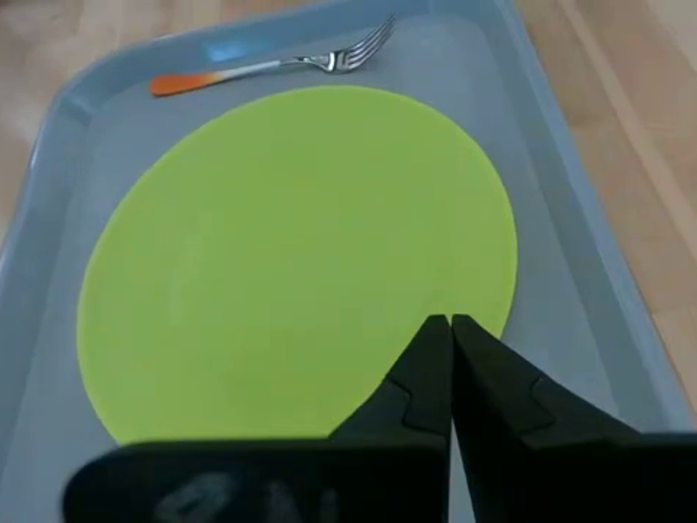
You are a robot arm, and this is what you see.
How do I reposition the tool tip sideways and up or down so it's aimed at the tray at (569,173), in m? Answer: right: 0.079 m; up: 0.010 m
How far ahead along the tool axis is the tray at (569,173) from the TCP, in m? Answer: around 0.166 m
